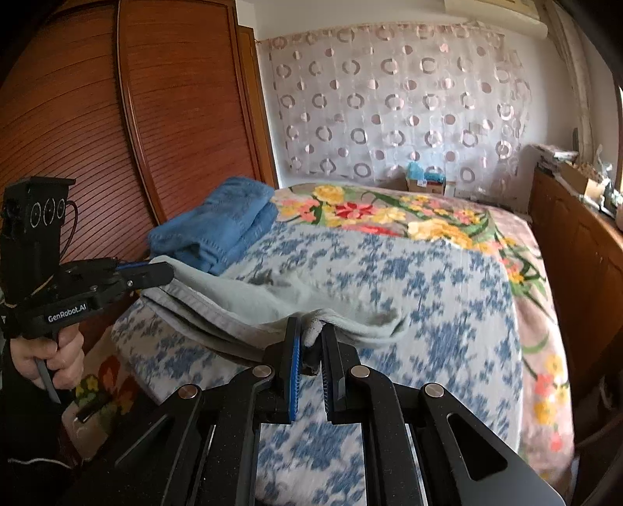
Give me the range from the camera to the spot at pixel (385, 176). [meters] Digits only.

1.93

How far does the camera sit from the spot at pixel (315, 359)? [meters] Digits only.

0.12

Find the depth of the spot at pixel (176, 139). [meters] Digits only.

0.81

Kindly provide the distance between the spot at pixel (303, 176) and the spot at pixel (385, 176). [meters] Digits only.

0.78

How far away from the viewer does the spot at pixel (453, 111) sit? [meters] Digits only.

1.34

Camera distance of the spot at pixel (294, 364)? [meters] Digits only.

0.09

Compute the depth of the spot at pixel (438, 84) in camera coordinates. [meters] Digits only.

1.26

